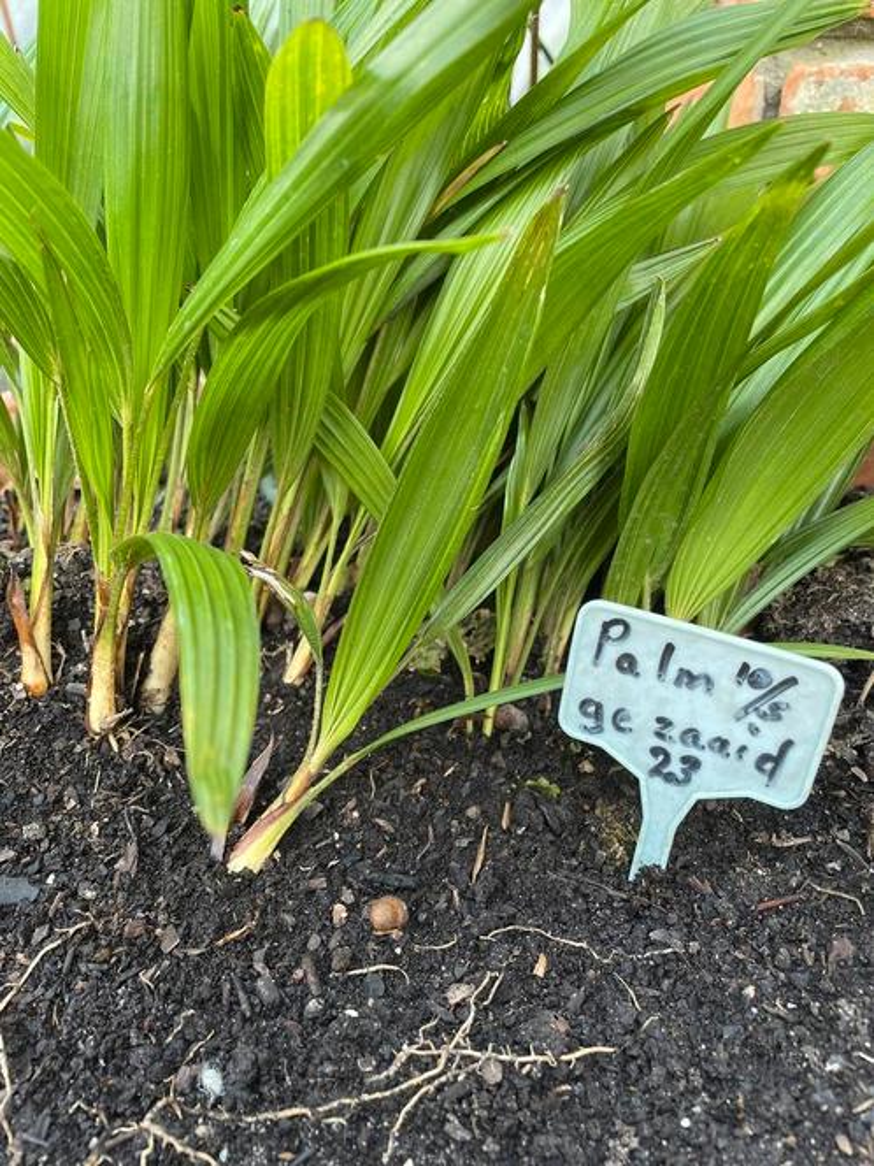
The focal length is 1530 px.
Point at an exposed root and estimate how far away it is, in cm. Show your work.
Location: (425, 1080)
Edges: (214, 1119), (611, 1045)
Apparent span = √((611 − 214)² + (1119 − 1045)²) = 404 px
True span ≈ 8.8 cm
Distance = focal length × true span / apparent span = 1530 × 8.8 / 404 = 33.3 cm
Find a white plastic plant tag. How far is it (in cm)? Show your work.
Location: (695, 713)
Edges: (569, 675), (822, 752)
Apparent span = √((822 − 569)² + (752 − 675)²) = 264 px
True span ≈ 5.9 cm
Distance = focal length × true span / apparent span = 1530 × 5.9 / 264 = 34.2 cm
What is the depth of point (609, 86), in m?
0.360
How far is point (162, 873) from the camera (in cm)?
37.2
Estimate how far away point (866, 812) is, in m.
0.392
